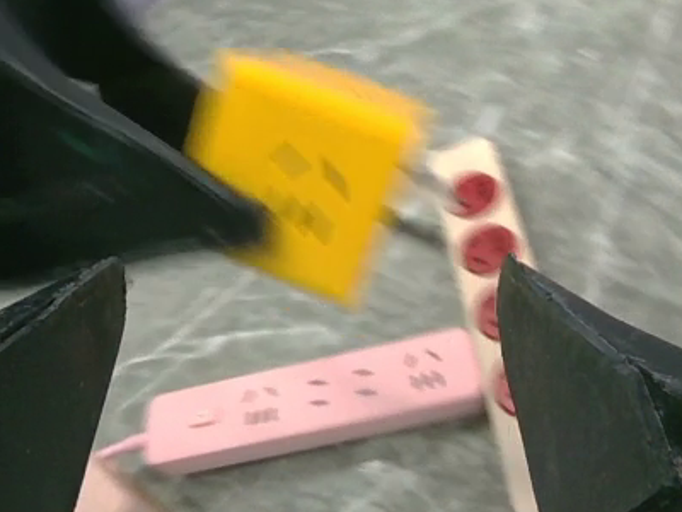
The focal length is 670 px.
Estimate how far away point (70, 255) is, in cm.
19.4
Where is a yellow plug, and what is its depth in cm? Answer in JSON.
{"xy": [300, 133], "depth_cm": 18.8}
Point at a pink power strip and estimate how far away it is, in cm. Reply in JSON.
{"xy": [416, 381], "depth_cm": 37.8}
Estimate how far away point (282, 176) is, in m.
0.19
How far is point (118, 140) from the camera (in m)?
0.18
